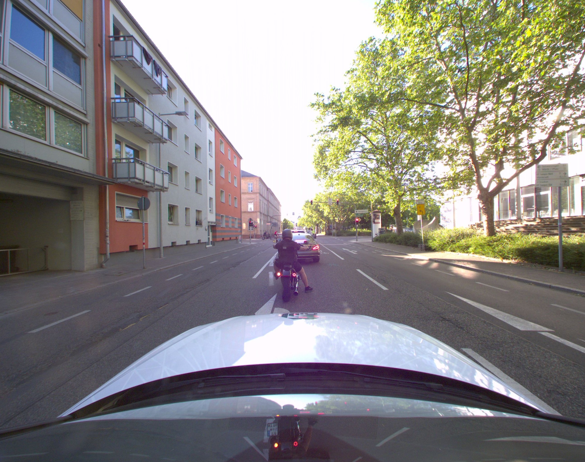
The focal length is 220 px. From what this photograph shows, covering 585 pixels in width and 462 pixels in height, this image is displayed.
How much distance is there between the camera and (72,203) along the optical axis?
29.1ft

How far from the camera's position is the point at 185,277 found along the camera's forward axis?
7.92m

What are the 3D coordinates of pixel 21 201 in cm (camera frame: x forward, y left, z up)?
(909, 1144, 115)

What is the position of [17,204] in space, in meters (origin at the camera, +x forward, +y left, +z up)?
(9.07, 11.57, 1.02)

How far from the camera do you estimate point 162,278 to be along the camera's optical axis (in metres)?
7.84

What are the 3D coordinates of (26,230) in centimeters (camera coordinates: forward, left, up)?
(909, 1121, -2)

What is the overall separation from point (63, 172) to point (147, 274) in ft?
14.3

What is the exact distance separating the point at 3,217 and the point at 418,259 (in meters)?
18.8

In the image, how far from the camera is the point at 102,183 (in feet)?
29.0

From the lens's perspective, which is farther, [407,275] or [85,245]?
[85,245]

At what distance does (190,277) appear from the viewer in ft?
25.4

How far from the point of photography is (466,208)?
28720mm

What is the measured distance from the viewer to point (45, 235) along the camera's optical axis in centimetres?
908

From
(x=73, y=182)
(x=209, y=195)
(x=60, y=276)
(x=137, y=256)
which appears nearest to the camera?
(x=60, y=276)

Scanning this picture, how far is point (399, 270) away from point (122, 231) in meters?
12.6

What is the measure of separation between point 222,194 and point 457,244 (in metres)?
22.1

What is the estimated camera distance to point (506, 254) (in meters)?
9.42

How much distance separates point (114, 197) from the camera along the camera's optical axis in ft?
33.0

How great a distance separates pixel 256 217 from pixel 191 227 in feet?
103

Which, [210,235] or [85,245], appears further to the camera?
[210,235]

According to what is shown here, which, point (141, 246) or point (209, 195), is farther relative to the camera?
point (209, 195)

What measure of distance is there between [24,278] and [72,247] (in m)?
1.82

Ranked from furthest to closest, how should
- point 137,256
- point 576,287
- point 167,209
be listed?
1. point 167,209
2. point 137,256
3. point 576,287
